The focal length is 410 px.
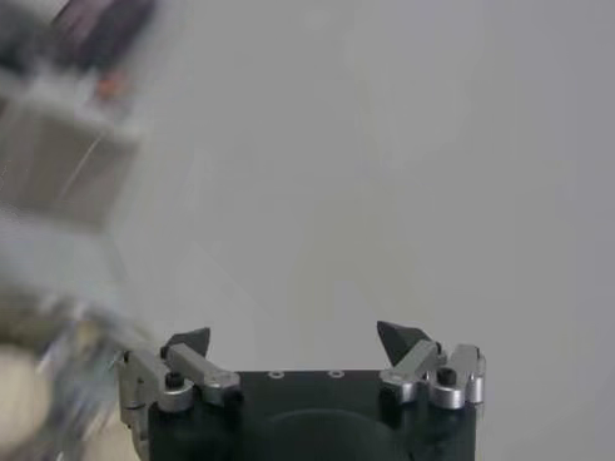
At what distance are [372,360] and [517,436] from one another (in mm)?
160

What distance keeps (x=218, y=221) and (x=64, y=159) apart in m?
0.457

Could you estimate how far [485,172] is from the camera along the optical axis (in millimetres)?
480

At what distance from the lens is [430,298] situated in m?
0.478

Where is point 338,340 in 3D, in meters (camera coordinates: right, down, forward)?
(0.039, 0.138, 0.522)

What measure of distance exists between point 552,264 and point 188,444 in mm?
411

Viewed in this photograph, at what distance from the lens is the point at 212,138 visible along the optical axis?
727 millimetres

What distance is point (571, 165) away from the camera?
0.441 m

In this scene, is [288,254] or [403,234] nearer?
[403,234]

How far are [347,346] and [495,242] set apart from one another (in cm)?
20.8

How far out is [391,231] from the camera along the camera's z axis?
1.704 ft

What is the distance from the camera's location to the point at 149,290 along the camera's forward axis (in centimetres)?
72.3

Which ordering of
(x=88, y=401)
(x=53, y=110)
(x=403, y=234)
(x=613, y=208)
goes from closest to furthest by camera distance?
(x=88, y=401), (x=613, y=208), (x=403, y=234), (x=53, y=110)

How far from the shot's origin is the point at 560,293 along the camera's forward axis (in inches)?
16.42

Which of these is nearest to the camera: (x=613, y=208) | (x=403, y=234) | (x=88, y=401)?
(x=88, y=401)

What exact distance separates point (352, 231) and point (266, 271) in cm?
14.4

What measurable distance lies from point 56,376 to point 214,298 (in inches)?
12.08

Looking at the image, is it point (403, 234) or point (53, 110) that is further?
point (53, 110)

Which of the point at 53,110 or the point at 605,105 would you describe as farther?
the point at 53,110

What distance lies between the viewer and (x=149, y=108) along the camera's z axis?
852mm

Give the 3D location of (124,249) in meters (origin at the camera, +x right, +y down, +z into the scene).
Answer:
(-0.360, 0.038, 0.785)

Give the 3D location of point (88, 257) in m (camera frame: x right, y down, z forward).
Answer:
(-0.417, 0.051, 0.753)

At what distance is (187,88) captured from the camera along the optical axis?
801mm
